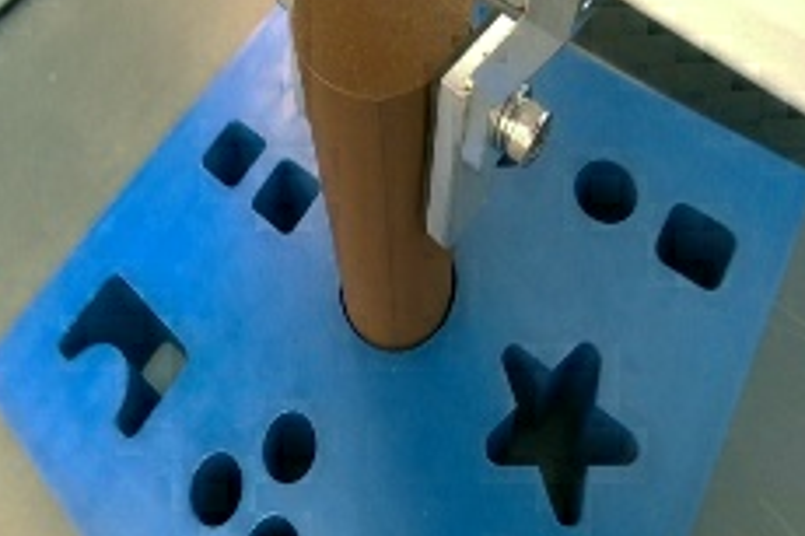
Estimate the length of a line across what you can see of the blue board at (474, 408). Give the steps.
Actual size ≈ 24.0 cm
Endpoints: (69, 259), (703, 493)
Apparent size = √((703 − 69)² + (493 − 259)²) = 676 px
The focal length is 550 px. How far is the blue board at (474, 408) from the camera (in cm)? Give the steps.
Distance from the camera = focal length × actual size ÷ apparent size = 550 × 24.0 ÷ 676 = 19.5 cm
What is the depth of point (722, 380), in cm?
17.2
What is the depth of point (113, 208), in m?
0.24
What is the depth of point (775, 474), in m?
0.20
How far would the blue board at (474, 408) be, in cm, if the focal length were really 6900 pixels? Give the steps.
Distance from the camera = focal length × actual size ÷ apparent size = 6900 × 24.0 ÷ 676 = 245.0 cm
